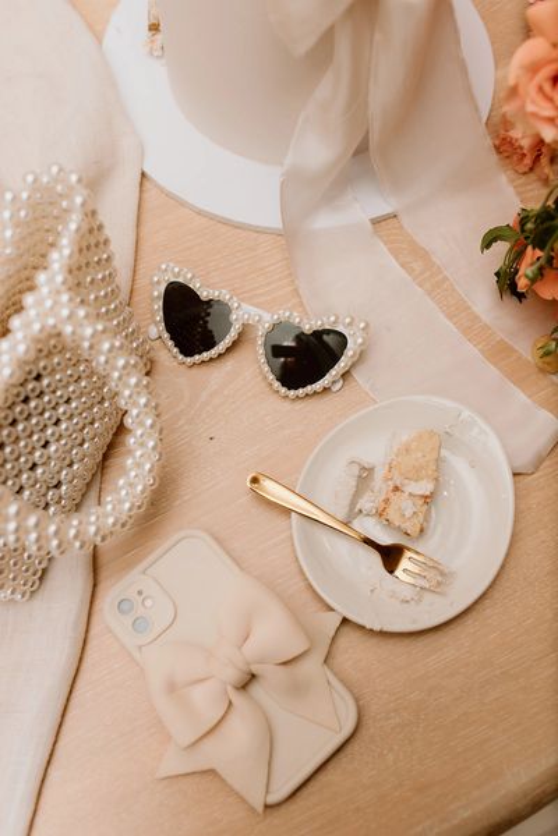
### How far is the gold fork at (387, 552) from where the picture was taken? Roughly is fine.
About 0.74m from the camera.

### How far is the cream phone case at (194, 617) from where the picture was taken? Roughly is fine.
About 0.73m from the camera.

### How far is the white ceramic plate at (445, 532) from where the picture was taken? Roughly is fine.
About 0.75m from the camera.

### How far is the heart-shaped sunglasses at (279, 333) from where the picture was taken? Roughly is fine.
About 0.79m from the camera.

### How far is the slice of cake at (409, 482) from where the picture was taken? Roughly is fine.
About 0.74m from the camera.

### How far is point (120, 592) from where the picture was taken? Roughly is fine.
About 0.74m from the camera.

